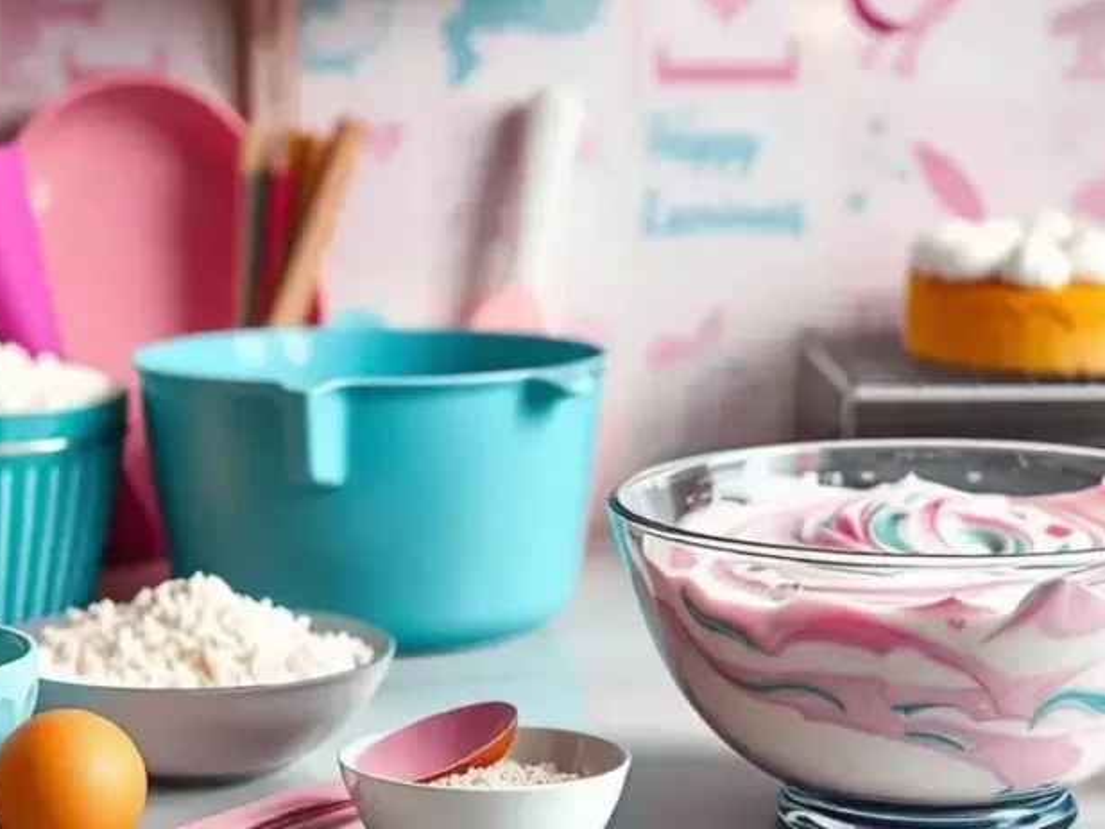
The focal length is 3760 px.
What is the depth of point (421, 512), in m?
1.604
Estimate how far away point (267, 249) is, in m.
1.807
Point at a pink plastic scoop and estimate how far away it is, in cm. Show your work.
Pixel: (387, 761)
Opposite edges: (181, 828), (516, 717)
Size in pixels = sqrt((516 - 181)^2 + (828 - 717)^2) = 353 px
Real size: about 12.9 cm
Depth = focal length * real size / size in pixels = 3760 * 12.9 / 353 = 137.4 cm
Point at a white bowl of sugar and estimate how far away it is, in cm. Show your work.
Pixel: (212, 675)
Opposite edges: (43, 665), (376, 686)
Size in pixels = sqrt((376 - 43)^2 + (686 - 665)^2) = 334 px
Real size: about 12.8 cm
Depth = focal length * real size / size in pixels = 3760 * 12.8 / 334 = 144.1 cm
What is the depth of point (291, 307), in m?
1.774
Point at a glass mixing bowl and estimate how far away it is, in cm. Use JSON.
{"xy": [928, 627], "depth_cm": 129.4}
